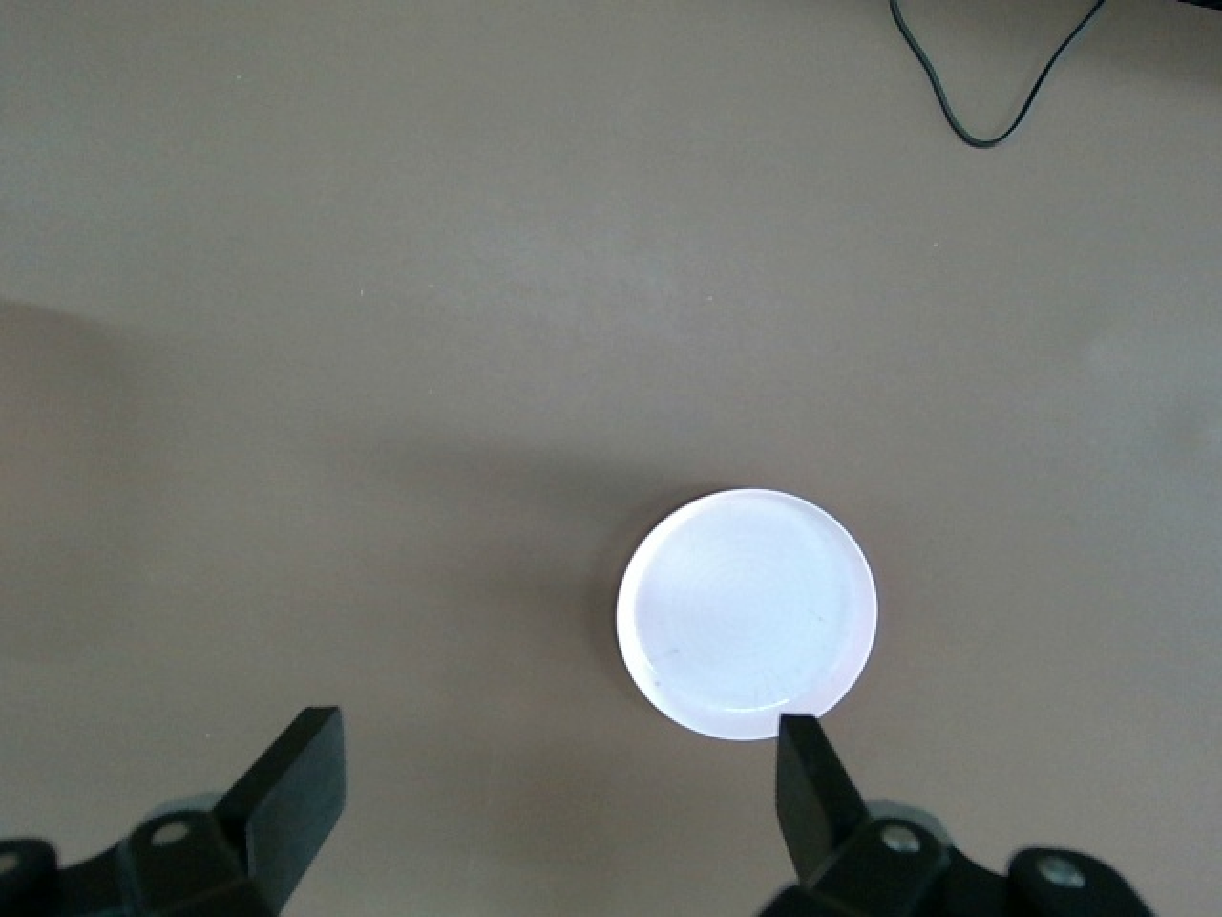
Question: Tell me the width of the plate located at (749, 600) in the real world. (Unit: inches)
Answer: 7.3 in.

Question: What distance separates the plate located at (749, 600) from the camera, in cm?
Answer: 53.3 cm.

